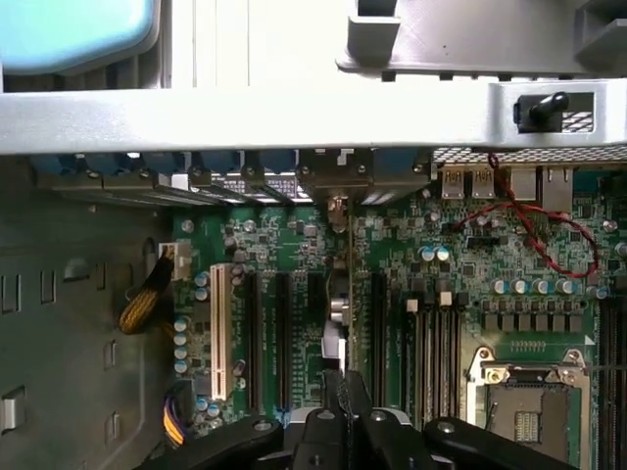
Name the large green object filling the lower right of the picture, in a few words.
A computer motherboard
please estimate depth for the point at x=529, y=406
24.4cm
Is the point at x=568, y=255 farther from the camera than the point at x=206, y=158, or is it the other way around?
the point at x=568, y=255
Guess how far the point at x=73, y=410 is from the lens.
17.2cm
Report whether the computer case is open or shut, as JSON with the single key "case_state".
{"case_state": "open"}
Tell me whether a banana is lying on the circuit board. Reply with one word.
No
